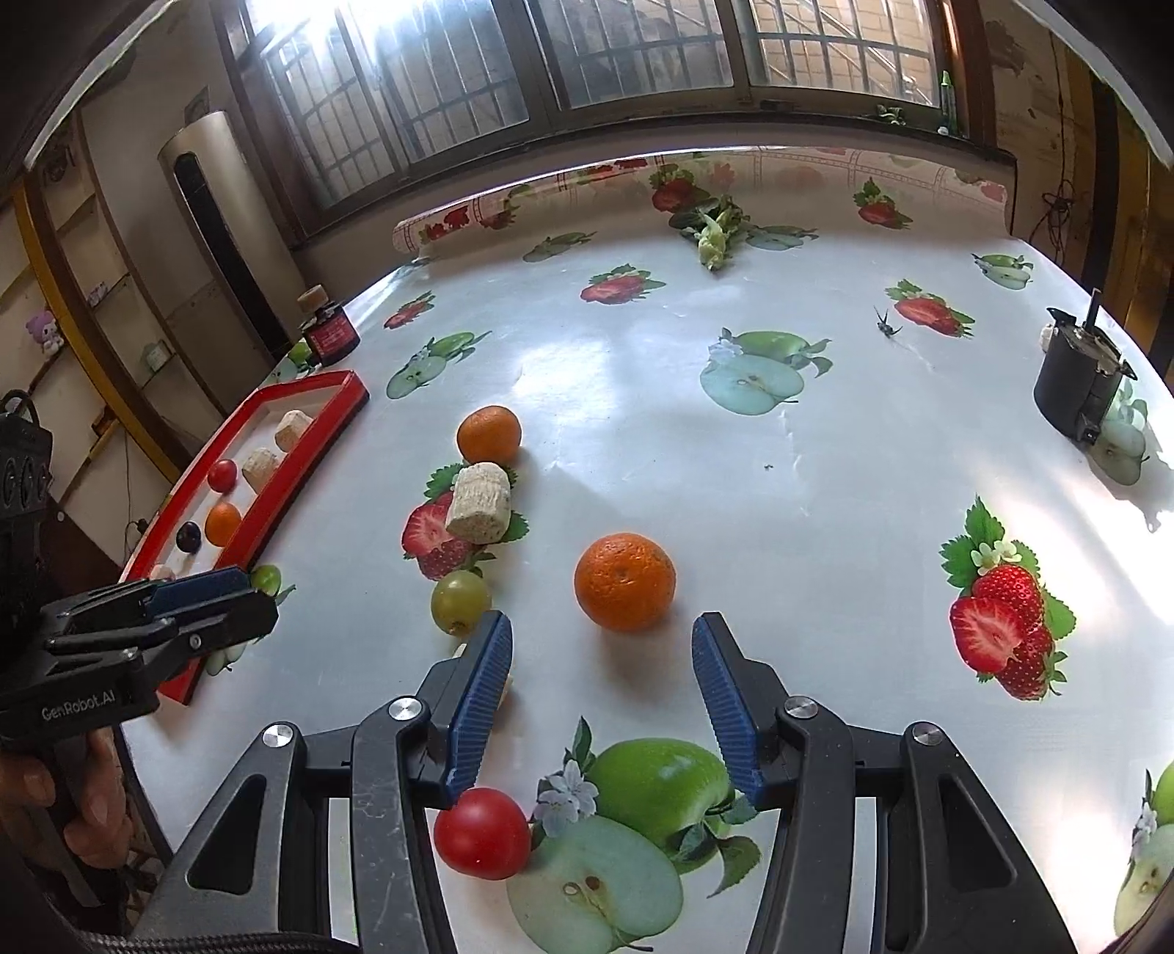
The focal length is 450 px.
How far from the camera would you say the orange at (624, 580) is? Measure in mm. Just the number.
151
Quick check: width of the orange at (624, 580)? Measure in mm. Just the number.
36
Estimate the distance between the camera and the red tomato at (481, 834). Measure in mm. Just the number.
107
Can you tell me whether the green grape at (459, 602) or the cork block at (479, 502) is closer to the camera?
green grape
